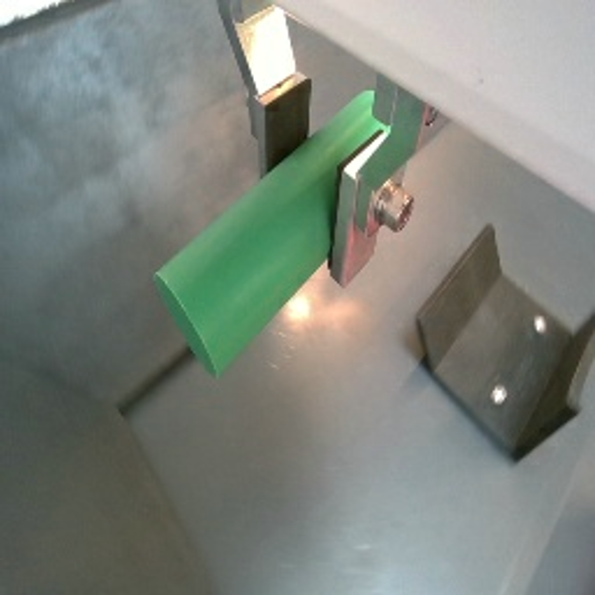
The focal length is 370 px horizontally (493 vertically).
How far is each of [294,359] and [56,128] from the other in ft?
0.709

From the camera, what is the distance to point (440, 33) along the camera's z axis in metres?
0.063

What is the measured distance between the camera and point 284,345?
31.3cm

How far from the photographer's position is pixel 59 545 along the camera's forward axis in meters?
0.182

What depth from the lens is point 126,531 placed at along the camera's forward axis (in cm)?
21.2

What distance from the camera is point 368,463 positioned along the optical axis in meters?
0.270

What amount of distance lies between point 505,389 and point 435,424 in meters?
0.064

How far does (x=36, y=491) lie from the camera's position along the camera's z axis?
0.192 m

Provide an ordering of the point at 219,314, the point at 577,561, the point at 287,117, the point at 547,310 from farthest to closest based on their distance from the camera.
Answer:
the point at 547,310
the point at 577,561
the point at 287,117
the point at 219,314

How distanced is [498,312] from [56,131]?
373 mm

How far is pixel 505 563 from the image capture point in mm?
243

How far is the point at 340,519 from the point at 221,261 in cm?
19.3

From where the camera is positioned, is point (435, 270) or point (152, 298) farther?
point (435, 270)

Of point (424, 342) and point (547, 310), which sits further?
point (547, 310)

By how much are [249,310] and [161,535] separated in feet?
0.546

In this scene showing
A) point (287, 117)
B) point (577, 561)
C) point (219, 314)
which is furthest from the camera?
point (577, 561)

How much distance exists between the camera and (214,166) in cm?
30.8

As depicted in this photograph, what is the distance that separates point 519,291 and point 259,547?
0.288 metres

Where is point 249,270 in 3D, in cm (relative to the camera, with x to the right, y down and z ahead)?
(-1.3, -0.7, 11.7)

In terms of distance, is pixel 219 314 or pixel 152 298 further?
pixel 152 298

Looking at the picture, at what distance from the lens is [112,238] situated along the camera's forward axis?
269 mm

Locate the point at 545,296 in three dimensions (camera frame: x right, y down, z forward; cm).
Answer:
(24.6, -0.3, 34.8)

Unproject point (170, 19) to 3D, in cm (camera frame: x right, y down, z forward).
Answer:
(-9.6, -16.9, 28.9)
